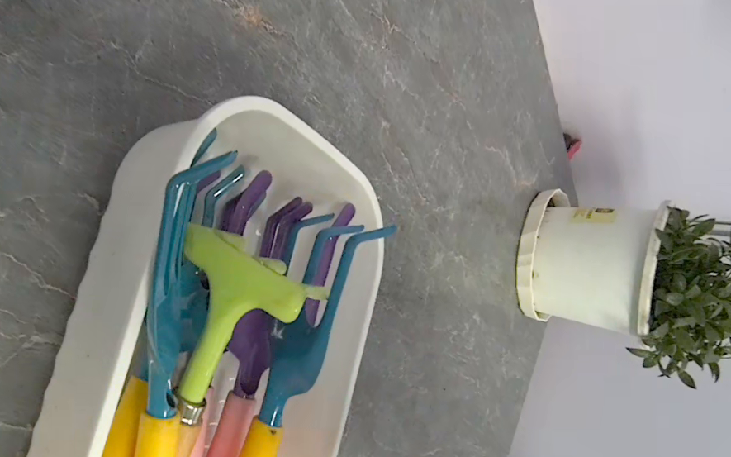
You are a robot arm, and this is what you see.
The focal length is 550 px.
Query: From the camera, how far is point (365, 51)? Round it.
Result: 42 cm
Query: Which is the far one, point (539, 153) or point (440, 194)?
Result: point (539, 153)
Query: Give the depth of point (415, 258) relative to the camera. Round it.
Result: 51 cm
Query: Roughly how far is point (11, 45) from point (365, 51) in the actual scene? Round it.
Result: 26 cm
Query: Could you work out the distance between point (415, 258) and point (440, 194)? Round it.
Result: 7 cm
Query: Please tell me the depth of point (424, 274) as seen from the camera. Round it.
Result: 53 cm
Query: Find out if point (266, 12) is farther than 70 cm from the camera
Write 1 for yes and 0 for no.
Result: 0
